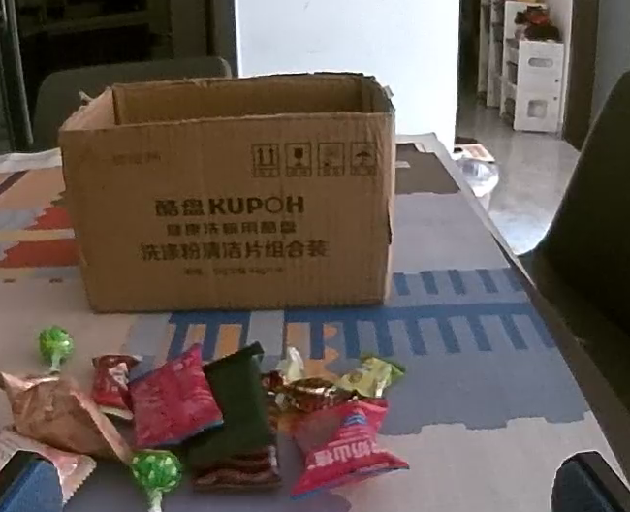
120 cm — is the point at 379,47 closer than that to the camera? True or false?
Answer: false
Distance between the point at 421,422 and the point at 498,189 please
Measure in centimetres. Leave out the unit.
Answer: 256.5
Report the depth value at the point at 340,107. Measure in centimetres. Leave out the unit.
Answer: 51.8
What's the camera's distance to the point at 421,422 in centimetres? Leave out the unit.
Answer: 33.9
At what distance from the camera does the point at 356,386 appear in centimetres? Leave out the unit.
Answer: 35.4
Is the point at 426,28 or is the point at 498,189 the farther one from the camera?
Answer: point at 498,189
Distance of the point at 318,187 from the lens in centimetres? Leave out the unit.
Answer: 40.2
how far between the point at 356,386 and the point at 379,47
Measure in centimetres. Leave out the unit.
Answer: 136.4
